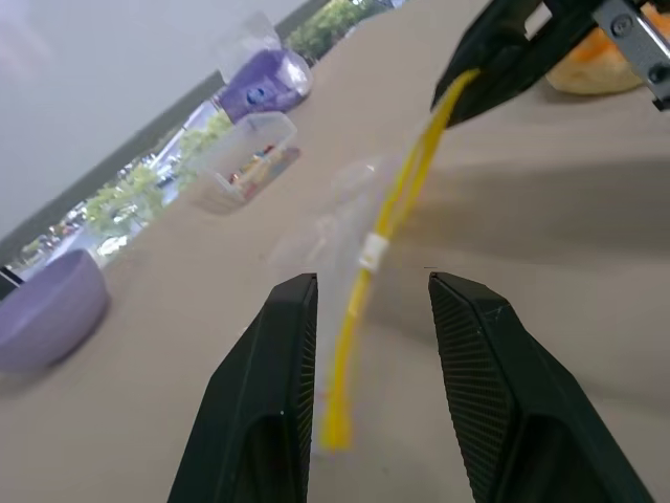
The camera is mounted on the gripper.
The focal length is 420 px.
Give me the range from the camera to the spot at pixel x=456, y=70.
[A] 0.043 m
[B] 0.168 m
[C] 0.085 m
Answer: B
How far is it from the spot at pixel x=456, y=70 over to the spot at pixel x=603, y=58?
[A] 0.117 m
[B] 0.209 m
Answer: A
How much distance separates the camera from the spot at pixel x=310, y=297?
[A] 0.156 m
[B] 0.083 m
[C] 0.023 m
[D] 0.044 m
Answer: B
Is the spot at pixel x=478, y=34 more than 0.08 m from where the picture was taken?
[A] No
[B] Yes
Answer: B
Distance of the spot at pixel x=603, y=58 from the lens?
[A] 0.225 m
[B] 0.155 m
Answer: A
The spot at pixel x=297, y=387 is how far from the camera?
[A] 0.025 m
[B] 0.040 m
[C] 0.062 m
Answer: C
Which is farther out, the spot at pixel x=578, y=95 or the spot at pixel x=285, y=318?
[A] the spot at pixel x=285, y=318
[B] the spot at pixel x=578, y=95
Answer: B
